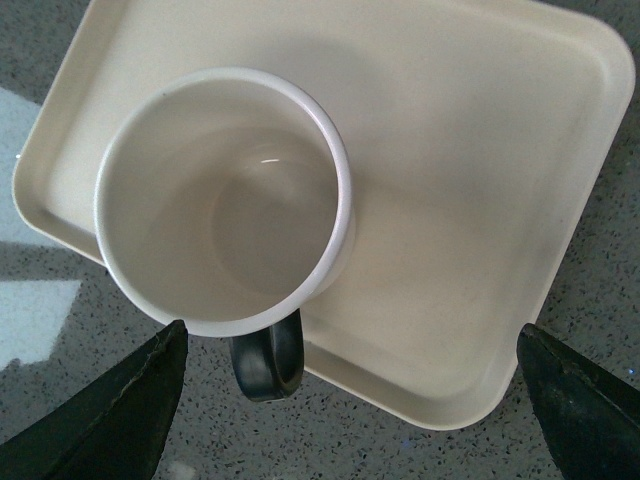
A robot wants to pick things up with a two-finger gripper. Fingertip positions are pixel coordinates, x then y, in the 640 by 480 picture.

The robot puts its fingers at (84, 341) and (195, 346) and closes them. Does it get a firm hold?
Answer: No

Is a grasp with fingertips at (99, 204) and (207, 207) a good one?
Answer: Yes

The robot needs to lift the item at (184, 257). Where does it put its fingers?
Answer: [[276, 275], [323, 333]]

